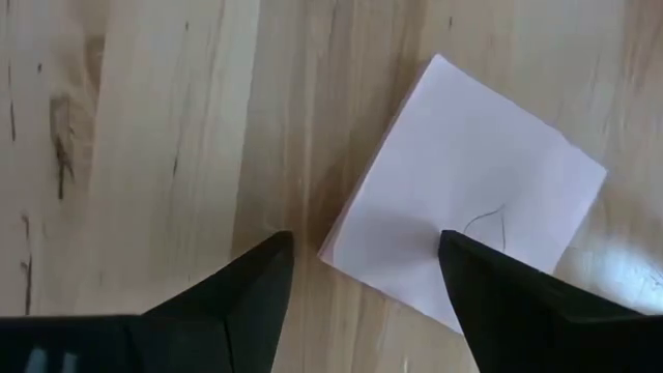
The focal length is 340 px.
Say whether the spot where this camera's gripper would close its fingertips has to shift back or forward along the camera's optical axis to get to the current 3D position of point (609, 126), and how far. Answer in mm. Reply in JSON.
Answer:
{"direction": "forward", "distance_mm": 19}

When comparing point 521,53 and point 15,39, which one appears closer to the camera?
point 15,39

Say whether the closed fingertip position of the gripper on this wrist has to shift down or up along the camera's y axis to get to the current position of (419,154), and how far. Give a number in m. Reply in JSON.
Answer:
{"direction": "up", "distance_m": 0.029}

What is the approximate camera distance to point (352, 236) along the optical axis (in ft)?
0.374

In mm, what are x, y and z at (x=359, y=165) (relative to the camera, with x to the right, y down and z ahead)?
(7, -7, 115)

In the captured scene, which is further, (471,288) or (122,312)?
(122,312)

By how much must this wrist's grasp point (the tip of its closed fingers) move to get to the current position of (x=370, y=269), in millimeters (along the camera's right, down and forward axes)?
(0, 10, 5)

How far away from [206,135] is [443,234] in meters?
0.080

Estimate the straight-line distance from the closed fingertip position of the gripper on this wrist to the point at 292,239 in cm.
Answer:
2.5

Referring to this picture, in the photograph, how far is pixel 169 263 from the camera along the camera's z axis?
0.347 ft

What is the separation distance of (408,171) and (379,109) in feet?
0.077

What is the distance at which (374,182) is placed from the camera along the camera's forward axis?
11.4 cm

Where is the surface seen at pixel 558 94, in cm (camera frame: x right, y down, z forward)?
(8.2, -3.4, 12.4)

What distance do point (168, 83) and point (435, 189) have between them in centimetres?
9.4

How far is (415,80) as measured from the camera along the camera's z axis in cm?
11.6

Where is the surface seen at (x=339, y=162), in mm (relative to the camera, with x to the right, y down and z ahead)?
(0, -8, 113)

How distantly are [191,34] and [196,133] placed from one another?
0.031 metres

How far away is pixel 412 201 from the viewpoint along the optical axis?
0.115 meters

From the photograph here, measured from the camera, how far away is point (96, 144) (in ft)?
0.334

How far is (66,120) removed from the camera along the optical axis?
10.0 centimetres

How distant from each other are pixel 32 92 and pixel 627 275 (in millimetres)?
216

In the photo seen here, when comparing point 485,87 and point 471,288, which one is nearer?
point 471,288

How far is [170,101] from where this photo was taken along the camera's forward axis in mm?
105

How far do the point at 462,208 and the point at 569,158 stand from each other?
47 mm

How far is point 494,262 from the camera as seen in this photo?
7.9 cm
